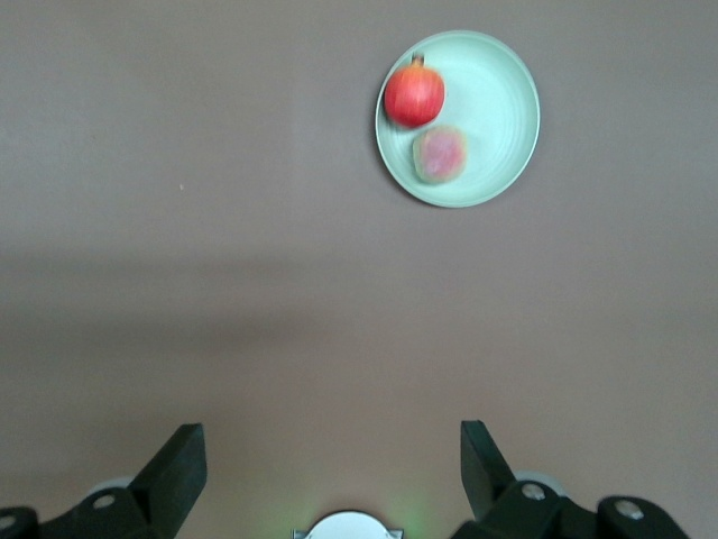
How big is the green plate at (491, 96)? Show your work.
Real span ≈ 23.2 cm
Edges: (457, 30), (457, 207)
Apparent span = 207 - 30 = 177 px
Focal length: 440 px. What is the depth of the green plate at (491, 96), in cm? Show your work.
Depth = focal length * real span / apparent span = 440 * 23.2 / 177 = 57.7 cm
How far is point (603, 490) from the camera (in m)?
0.735
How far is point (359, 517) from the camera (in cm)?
70.1
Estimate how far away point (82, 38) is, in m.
0.561
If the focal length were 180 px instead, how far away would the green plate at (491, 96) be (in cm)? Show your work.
Depth = focal length * real span / apparent span = 180 * 23.2 / 177 = 23.6 cm
